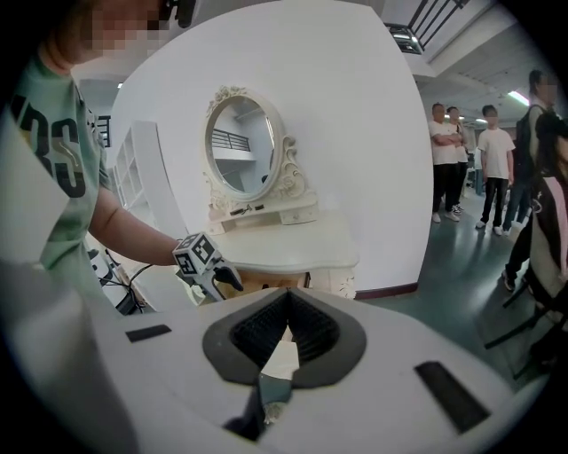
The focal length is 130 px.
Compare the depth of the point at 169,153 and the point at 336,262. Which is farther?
The point at 169,153

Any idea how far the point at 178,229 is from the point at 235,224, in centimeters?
Roughly 67.0 centimetres

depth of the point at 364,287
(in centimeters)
Roughly 85.5 centimetres

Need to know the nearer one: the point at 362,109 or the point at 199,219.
The point at 362,109

